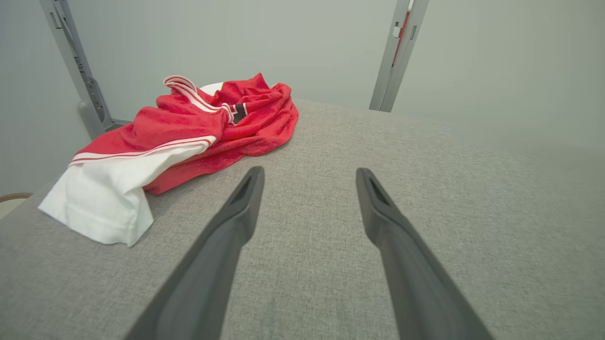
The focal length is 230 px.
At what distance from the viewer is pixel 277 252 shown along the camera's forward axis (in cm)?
18.2

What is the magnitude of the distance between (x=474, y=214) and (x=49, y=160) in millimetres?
841

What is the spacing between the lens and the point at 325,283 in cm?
16.8

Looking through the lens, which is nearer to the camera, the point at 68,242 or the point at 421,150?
the point at 68,242

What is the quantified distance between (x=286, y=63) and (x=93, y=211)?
63.1 cm

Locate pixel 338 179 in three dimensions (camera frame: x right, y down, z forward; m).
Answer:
(0.041, 0.019, 0.251)

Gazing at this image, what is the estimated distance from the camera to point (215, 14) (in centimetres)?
64.7

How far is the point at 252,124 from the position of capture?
0.293m

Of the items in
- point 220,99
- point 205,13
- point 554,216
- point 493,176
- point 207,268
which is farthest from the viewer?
point 205,13

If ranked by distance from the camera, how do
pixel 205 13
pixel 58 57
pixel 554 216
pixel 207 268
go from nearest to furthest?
1. pixel 207 268
2. pixel 554 216
3. pixel 58 57
4. pixel 205 13

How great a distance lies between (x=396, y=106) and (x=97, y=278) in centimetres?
77.3

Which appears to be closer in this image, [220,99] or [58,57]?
[220,99]

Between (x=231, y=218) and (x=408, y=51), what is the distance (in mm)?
722

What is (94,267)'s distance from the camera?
0.162 meters

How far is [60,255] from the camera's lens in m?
0.166

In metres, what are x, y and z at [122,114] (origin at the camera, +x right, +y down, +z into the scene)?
(-0.698, -0.187, 0.879)

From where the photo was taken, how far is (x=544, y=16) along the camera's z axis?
532 mm

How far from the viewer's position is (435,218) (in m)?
0.218

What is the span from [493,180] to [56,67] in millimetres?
889

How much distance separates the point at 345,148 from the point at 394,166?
0.209ft

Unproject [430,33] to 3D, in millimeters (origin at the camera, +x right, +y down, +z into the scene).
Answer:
(345, -343, 600)

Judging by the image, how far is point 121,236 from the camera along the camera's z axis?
0.175 metres

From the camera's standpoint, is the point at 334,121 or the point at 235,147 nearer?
the point at 235,147
